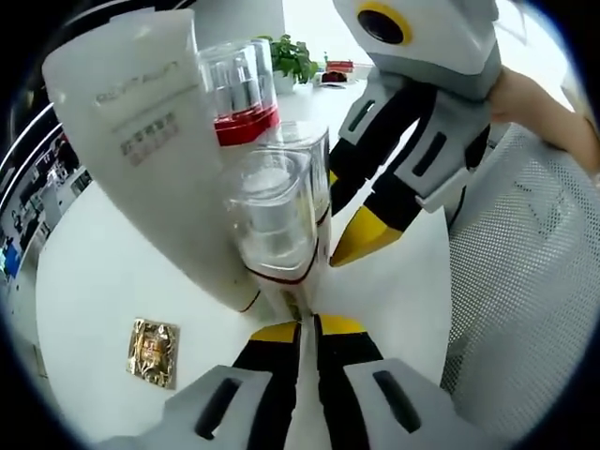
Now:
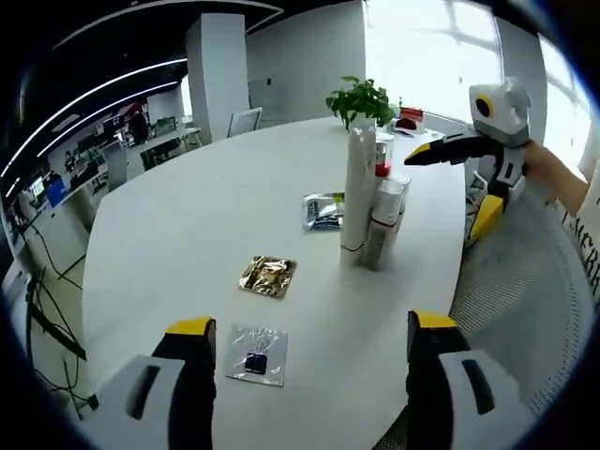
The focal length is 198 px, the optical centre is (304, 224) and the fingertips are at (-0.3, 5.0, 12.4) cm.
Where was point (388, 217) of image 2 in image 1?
[281, 260]
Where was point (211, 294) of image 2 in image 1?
[104, 392]
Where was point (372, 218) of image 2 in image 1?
[249, 267]
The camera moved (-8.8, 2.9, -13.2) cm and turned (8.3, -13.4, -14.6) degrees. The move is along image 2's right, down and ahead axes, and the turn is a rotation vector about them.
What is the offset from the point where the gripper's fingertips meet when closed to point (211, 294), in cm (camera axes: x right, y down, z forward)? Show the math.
In image 1: (104, 392)
Lens distortion: too large to triangulate
Estimated depth: about 23.0 cm
Right of the camera: about -12.3 cm
Down from the camera: about 9.3 cm
Offset = (right, down, depth) - fingertips = (-12.3, 9.3, 23.0) - (-0.3, 5.0, 12.4) = (-12.0, 4.3, 10.6) cm
Between the fingers? no
